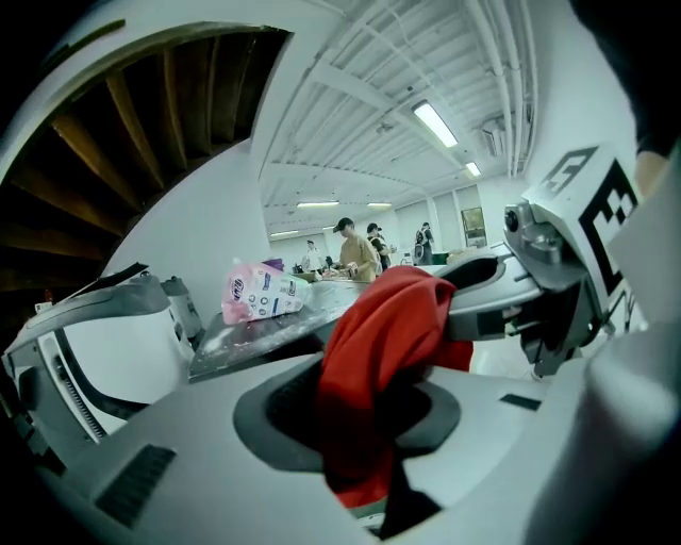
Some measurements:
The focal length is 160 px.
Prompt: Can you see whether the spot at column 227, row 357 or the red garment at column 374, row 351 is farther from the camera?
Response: The spot at column 227, row 357.

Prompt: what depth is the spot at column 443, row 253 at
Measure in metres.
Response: 4.096 m.

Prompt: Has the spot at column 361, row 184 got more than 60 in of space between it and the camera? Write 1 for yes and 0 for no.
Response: 1

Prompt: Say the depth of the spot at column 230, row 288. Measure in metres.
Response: 0.417 m.

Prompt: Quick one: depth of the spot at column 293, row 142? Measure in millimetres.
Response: 1734 mm.

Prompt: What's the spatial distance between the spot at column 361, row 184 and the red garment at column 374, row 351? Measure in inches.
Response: 163.6 in.

